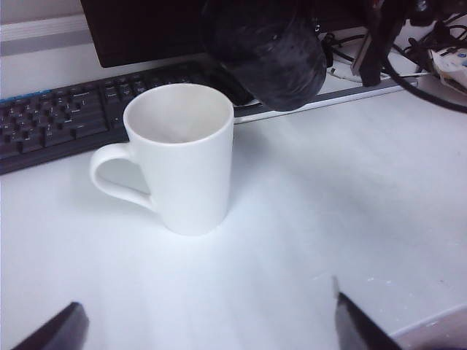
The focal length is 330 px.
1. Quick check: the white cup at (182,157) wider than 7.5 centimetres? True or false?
true
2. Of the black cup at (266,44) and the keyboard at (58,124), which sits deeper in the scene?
The more distant is the keyboard.
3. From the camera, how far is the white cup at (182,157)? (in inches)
Close to 9.5 inches.
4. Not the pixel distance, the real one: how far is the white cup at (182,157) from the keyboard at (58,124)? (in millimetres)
It comes to 250 millimetres.
